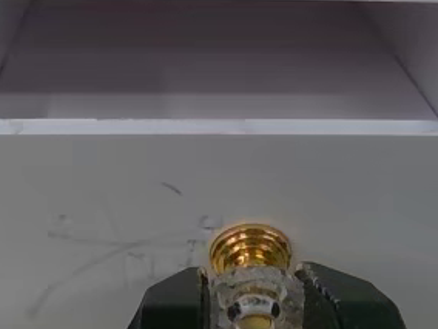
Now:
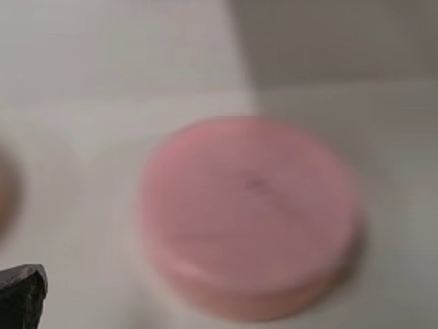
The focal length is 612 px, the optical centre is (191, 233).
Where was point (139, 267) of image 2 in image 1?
out of view
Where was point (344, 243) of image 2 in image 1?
out of view
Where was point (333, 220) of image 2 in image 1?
out of view
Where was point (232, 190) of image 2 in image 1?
out of view
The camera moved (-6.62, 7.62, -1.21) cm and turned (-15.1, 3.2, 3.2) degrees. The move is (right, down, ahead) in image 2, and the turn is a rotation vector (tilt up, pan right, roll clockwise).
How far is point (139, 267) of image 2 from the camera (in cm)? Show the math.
Same point in image 1: out of view, so can't triangulate
Depth ≈ 14.5 cm
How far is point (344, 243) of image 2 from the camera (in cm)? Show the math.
Same point in image 1: out of view, so can't triangulate
Depth ≈ 13.6 cm
